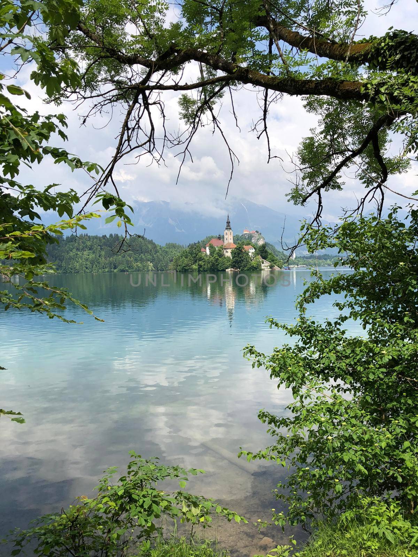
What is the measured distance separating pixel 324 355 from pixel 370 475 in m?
1.18

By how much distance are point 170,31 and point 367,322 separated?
4.40m

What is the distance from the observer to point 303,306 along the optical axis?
4910 millimetres

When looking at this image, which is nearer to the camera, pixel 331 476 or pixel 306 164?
pixel 331 476

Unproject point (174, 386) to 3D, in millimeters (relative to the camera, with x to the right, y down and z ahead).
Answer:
(-1049, 3284, 12078)

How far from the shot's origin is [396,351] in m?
3.63

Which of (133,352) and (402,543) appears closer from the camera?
(402,543)

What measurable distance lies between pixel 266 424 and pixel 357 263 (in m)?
5.80

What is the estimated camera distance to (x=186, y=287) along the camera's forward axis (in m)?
61.7

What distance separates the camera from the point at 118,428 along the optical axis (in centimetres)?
891

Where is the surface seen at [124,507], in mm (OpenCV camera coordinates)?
(-778, 2105, 3662)

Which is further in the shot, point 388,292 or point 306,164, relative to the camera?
point 306,164

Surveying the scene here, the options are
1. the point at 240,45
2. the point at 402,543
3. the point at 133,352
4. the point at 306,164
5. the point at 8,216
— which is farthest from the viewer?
the point at 133,352

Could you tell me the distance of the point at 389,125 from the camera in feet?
16.1

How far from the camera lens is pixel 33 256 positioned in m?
1.89

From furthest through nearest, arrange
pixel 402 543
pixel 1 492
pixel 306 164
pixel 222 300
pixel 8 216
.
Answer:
pixel 222 300, pixel 306 164, pixel 1 492, pixel 402 543, pixel 8 216

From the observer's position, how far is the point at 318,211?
6.49 metres

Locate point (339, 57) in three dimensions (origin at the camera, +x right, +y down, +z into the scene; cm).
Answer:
(155, -262, 473)

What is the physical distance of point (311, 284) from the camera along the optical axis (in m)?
4.79

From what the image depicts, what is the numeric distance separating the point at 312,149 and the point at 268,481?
667 centimetres

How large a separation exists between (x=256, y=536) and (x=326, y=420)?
94.9 inches

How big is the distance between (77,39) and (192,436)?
7.84m

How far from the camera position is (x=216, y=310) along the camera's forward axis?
3309 centimetres
